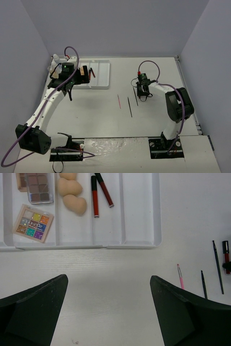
The white ridged tray at (140, 216) lies ahead of the gripper tips, along the gripper axis, by 25.3 cm.
For alignment with the white ridged tray at (140, 216), the direction of travel is right.
Distance from the claw tips to the brown-toned palette at (38, 187) is estimated at 30.5 cm.
Measured left/right from the fingertips, the glitter eyeshadow palette at (33, 222) sits 18.3 cm left.
